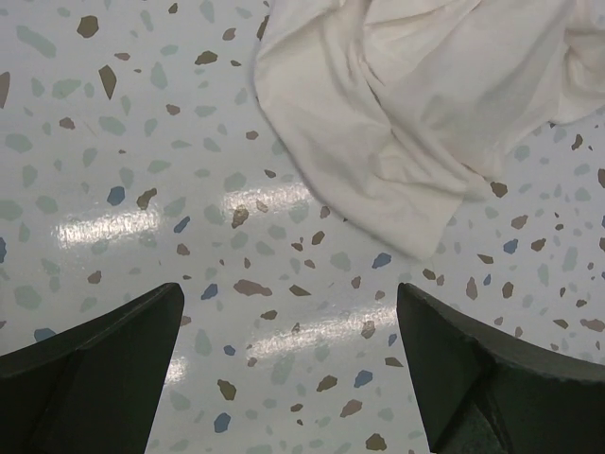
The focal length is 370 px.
Question: Report the depth value at the surface at (278, 329). I need it in cm. Roughly is fine.
Answer: 30 cm.

Question: Report the depth value at the surface at (295, 132). I need it in cm. Roughly is fine.
Answer: 32 cm.

Question: Report the depth value at the surface at (74, 121). I need it in cm. Roughly is fine.
Answer: 28 cm.

Question: Report the depth value at the surface at (325, 359). I need it in cm. Roughly is fine.
Answer: 31 cm.

